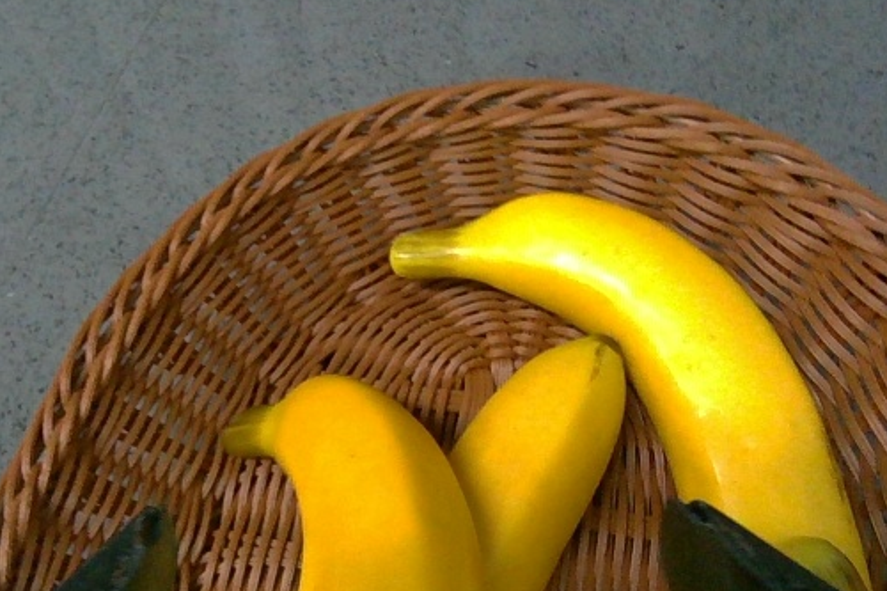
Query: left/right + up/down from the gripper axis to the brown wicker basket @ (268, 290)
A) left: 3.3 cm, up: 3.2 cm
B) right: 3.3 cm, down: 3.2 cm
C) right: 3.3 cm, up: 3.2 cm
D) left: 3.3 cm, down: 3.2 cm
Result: D
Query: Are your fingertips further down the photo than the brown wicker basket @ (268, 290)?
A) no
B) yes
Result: B
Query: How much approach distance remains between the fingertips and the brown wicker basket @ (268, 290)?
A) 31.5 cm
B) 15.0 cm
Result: B
